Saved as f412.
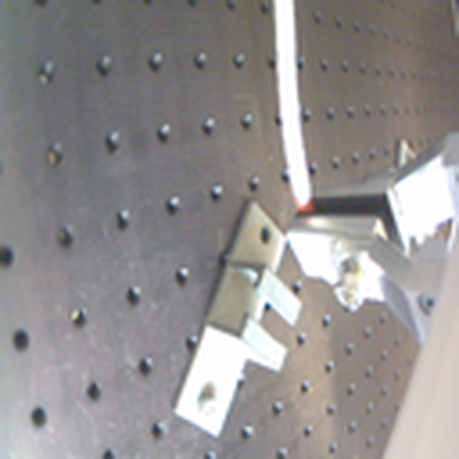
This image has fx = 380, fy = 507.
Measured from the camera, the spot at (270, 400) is 0.206 meters away.
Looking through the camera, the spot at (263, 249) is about 0.197 meters away.
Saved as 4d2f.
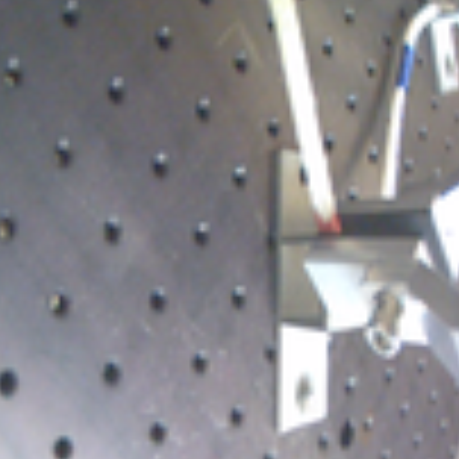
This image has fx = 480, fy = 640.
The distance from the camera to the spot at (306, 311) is 0.194 meters.
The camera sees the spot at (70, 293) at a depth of 0.142 meters.
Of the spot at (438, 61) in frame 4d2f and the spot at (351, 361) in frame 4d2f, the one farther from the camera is the spot at (438, 61) in frame 4d2f.
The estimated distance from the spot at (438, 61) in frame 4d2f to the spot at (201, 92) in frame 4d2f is 0.187 meters.
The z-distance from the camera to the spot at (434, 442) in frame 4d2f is 0.275 meters.
